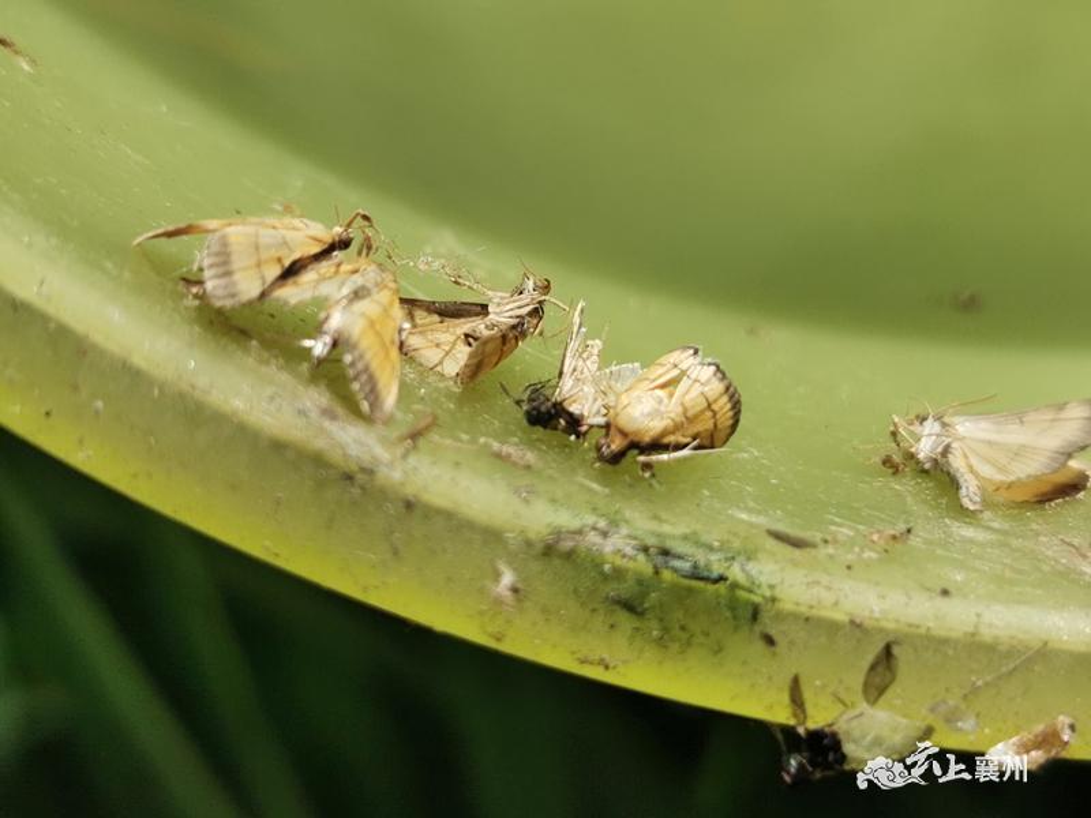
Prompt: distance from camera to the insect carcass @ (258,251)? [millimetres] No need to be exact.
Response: 80 mm

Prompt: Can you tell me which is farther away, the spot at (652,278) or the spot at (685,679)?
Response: The spot at (652,278)

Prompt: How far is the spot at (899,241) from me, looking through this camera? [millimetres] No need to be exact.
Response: 112 mm

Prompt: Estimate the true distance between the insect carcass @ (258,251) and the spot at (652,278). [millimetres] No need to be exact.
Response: 36 mm

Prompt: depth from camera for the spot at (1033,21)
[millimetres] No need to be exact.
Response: 113 mm

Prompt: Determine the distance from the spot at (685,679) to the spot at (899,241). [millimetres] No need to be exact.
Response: 45 mm

